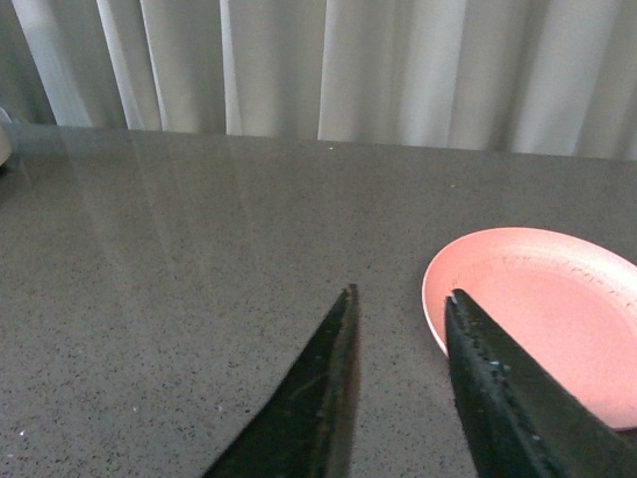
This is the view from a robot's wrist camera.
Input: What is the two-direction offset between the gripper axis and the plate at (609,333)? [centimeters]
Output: The alignment correction needed for the plate at (609,333) in gripper coordinates is 21.1cm right and 22.7cm down.
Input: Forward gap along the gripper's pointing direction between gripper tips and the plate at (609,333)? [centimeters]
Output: 21.4cm ahead.
